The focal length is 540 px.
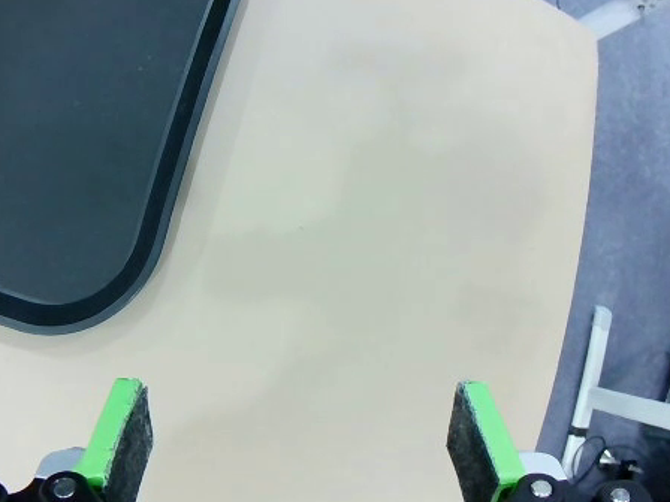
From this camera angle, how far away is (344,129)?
30.5 cm

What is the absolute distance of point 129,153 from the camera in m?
0.264

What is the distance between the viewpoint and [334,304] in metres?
0.299

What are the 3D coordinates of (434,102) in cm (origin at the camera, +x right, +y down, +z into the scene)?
(6.2, -9.2, 32.3)

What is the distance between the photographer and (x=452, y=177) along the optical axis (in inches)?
12.77

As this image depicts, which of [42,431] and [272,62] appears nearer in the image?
[42,431]

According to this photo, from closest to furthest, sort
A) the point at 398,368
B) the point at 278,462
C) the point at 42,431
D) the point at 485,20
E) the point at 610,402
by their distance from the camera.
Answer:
the point at 42,431
the point at 278,462
the point at 398,368
the point at 485,20
the point at 610,402

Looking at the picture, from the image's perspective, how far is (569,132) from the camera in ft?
1.167

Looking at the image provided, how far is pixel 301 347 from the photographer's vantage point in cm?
29.3

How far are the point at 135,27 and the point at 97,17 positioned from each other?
0.023 meters

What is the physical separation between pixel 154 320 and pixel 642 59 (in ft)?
5.673

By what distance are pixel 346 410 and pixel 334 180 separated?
5.14 inches

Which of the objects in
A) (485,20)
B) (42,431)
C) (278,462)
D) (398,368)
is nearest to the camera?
(42,431)

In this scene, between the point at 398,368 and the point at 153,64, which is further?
the point at 398,368

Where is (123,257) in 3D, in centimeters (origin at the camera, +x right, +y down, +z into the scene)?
(-10.7, 0.4, 26.1)

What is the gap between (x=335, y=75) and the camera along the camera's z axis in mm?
304

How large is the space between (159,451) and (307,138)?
19.1cm

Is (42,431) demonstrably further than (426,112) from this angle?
No

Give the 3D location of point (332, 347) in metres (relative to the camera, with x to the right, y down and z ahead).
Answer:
(-0.001, 0.054, 0.298)

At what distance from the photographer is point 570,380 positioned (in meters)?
1.321

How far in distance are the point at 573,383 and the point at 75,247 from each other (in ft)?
4.480

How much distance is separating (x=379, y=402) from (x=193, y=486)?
11.6cm

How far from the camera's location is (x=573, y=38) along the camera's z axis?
36.5cm
